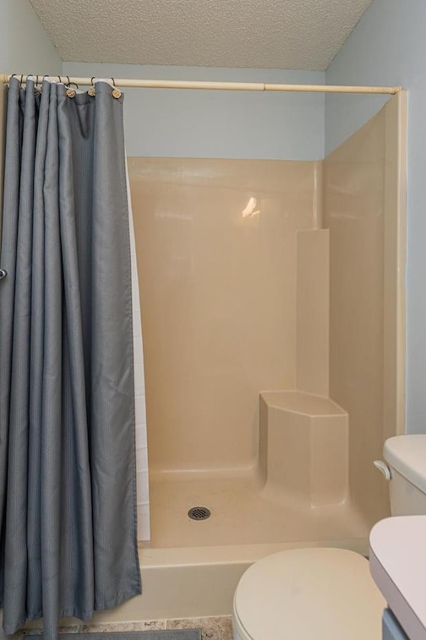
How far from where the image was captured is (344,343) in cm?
201

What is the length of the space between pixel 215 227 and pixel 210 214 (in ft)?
0.25

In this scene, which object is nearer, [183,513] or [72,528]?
[72,528]

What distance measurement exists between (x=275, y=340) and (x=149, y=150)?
1305 mm

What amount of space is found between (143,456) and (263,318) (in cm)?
112

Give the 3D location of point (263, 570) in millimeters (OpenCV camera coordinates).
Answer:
(141, 705, 1143)

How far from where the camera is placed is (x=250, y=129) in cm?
222

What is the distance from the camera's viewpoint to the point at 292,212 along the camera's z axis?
2288 millimetres

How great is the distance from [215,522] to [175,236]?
4.87 ft

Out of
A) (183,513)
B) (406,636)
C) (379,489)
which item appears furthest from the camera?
(183,513)

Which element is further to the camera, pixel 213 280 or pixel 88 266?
pixel 213 280

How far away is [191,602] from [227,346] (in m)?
1.22

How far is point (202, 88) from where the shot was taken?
1360 mm

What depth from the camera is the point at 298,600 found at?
3.37 ft

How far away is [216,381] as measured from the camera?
7.63ft

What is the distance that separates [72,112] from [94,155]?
18cm

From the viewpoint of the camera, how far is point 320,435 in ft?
6.50

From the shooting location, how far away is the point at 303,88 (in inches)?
57.7

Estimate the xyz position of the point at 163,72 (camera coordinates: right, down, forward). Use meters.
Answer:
(-0.27, -1.36, 2.12)

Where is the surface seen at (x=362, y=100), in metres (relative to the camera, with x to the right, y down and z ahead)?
(0.67, -0.99, 1.75)

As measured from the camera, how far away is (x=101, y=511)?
54.6 inches

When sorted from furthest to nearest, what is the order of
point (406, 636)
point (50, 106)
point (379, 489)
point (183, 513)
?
point (183, 513)
point (379, 489)
point (50, 106)
point (406, 636)

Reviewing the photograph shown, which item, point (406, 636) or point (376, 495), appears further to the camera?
point (376, 495)
